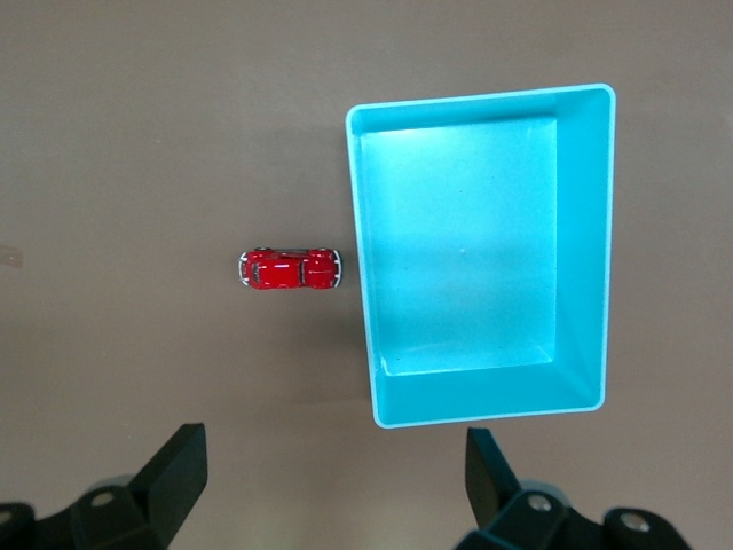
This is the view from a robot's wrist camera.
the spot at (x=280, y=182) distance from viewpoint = 505 millimeters.
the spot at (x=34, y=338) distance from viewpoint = 542 millimeters.
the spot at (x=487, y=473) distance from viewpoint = 119 millimeters.
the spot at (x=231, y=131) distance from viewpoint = 492 millimeters.
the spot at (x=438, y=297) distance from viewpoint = 537 millimeters.
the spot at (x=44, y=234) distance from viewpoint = 514 millimeters.
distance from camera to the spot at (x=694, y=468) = 592 millimeters.
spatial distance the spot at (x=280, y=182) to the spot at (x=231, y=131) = 76 millimeters.
